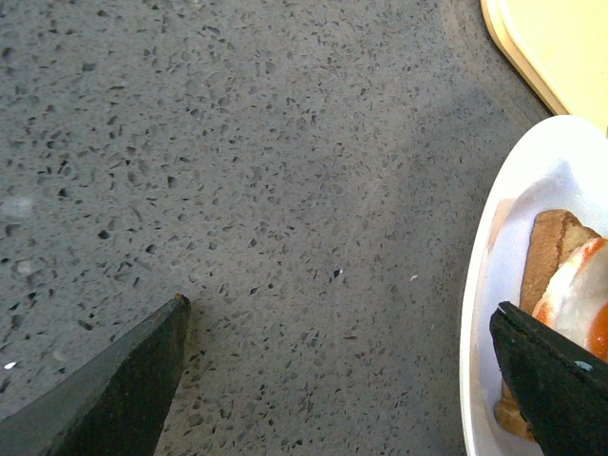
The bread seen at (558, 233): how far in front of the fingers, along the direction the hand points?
about 8.8 cm
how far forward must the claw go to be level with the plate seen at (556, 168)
about 9.6 cm
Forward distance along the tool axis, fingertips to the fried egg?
about 5.7 cm
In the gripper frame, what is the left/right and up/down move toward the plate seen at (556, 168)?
right by 11.4 cm, up by 0.6 cm
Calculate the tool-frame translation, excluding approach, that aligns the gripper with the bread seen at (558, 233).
right by 12.1 cm, down by 2.6 cm
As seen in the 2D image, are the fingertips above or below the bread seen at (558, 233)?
below
